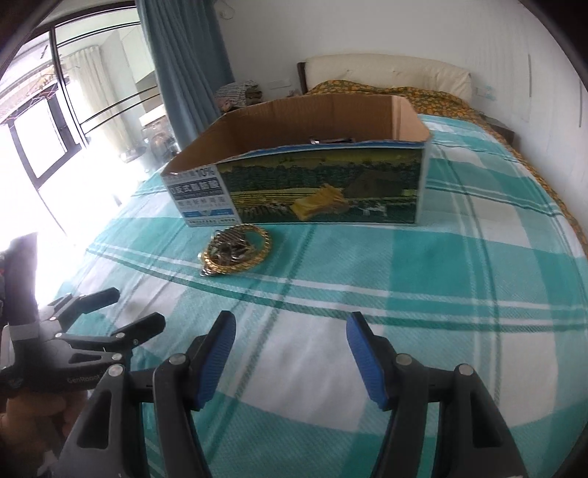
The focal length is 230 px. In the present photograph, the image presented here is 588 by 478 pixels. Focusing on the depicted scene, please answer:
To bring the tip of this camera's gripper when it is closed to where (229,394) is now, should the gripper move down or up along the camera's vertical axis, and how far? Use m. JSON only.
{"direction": "down", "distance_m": 0.059}

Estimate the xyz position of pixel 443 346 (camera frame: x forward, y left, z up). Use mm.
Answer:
(118, -104, -62)

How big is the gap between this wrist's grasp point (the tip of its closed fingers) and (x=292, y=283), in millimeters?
56

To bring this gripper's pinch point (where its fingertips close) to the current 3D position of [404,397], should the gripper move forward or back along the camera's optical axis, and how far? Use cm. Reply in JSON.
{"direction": "back", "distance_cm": 7.5}

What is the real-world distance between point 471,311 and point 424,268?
5.4 centimetres

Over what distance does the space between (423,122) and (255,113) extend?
26.4 centimetres

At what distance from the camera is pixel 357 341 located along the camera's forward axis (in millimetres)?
97

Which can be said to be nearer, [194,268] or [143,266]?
[194,268]

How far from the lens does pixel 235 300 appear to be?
18.2 cm

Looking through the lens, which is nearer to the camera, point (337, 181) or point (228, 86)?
point (337, 181)

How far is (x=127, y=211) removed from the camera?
38.3cm

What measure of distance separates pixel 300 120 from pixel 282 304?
29.3 cm

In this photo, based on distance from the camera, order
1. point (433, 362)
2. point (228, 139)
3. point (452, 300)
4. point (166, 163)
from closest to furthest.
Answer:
point (433, 362), point (452, 300), point (228, 139), point (166, 163)

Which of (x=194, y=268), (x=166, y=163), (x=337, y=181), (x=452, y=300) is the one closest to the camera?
(x=452, y=300)

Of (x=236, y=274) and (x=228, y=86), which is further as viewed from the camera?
(x=228, y=86)

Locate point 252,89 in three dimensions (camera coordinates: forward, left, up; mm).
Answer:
(1899, 397, 1743)

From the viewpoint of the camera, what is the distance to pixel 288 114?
0.31 metres

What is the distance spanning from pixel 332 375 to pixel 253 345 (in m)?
0.06

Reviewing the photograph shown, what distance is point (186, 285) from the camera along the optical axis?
0.21m

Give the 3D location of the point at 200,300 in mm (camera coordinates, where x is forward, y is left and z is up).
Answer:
(190, 80, -41)

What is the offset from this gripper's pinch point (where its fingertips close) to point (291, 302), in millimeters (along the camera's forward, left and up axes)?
(42, 0, 0)

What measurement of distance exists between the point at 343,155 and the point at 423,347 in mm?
153

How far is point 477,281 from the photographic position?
0.458 feet

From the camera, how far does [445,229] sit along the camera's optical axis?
7.21 inches

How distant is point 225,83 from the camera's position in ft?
6.42

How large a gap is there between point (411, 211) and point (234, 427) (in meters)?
0.23

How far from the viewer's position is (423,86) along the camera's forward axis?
1.34 m
